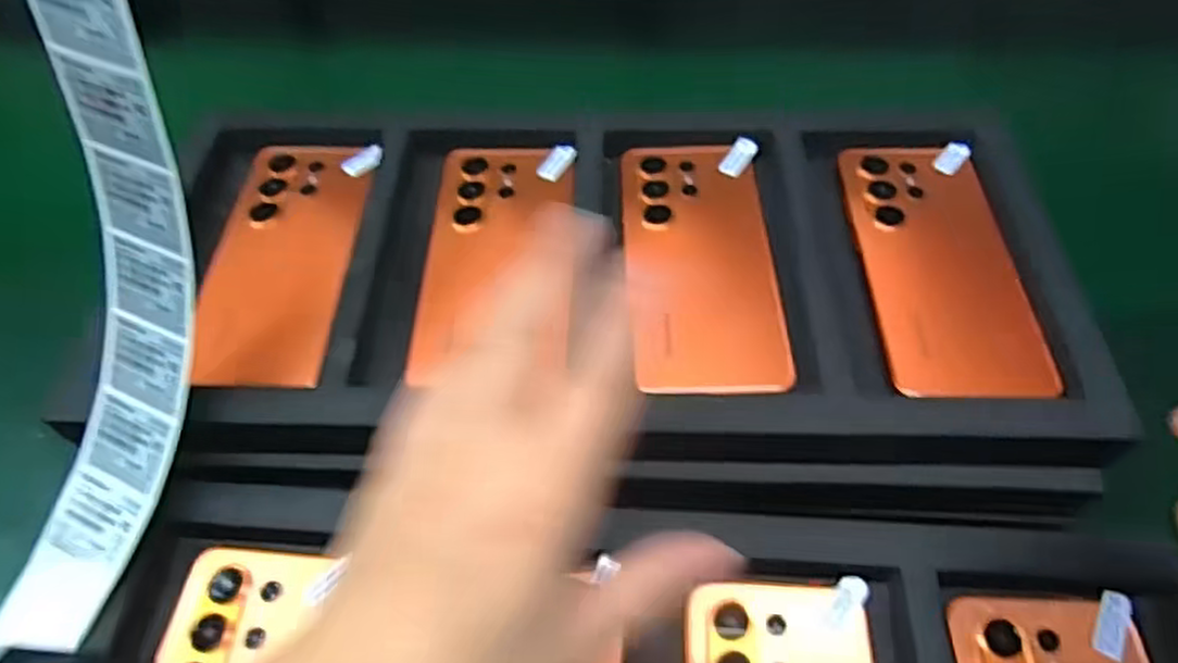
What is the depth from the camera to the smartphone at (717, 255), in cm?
40.1
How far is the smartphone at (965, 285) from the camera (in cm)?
39.6
